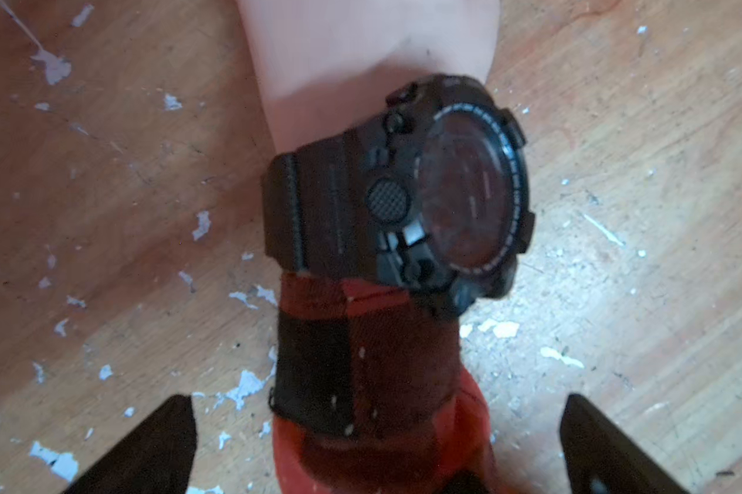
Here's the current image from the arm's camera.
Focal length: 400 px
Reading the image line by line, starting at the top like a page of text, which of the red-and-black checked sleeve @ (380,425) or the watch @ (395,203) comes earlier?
The watch.
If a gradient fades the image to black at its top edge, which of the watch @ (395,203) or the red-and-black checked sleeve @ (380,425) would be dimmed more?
The watch.
